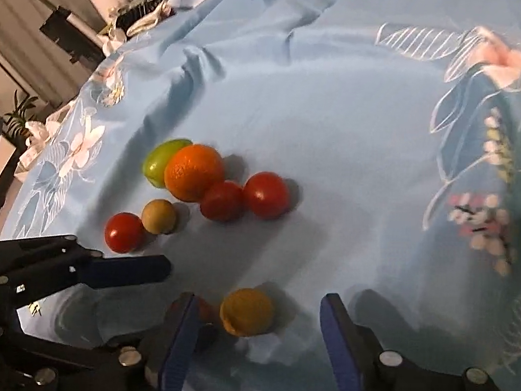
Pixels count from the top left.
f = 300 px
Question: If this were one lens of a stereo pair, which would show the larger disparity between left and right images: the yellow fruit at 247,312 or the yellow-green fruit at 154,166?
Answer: the yellow fruit

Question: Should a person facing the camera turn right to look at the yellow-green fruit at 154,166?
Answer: yes

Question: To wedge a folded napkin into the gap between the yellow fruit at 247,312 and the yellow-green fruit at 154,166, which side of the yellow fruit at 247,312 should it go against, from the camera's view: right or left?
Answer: left

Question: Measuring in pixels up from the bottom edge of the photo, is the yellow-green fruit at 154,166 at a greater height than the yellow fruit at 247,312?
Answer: yes

